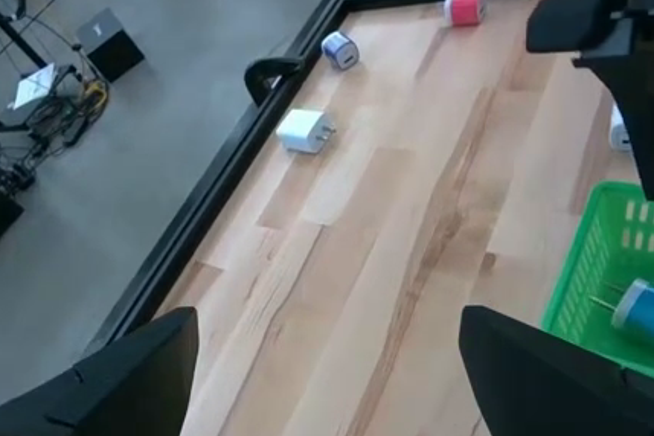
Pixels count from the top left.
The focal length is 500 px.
Straight-line range from the fingertips to the white block at (x=304, y=131): 41.2 cm.
